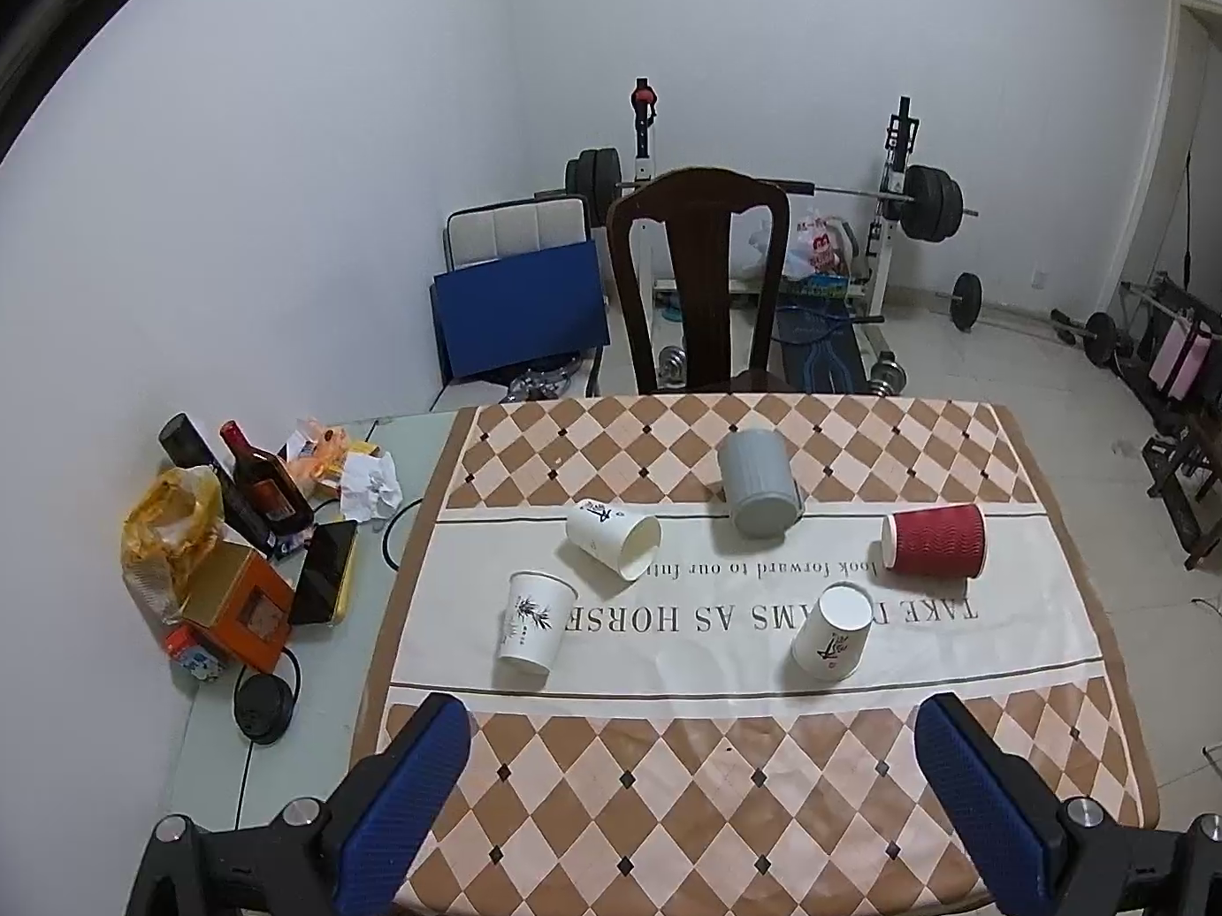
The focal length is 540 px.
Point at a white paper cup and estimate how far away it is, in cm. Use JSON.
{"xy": [536, 622], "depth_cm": 48.5}
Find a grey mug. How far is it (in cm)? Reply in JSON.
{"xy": [759, 483], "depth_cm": 56.5}
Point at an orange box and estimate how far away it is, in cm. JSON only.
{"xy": [240, 606], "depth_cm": 44.2}
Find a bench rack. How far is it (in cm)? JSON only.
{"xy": [879, 274], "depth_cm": 198.3}
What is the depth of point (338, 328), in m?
0.79
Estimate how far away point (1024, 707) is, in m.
0.47
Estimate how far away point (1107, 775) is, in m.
0.41
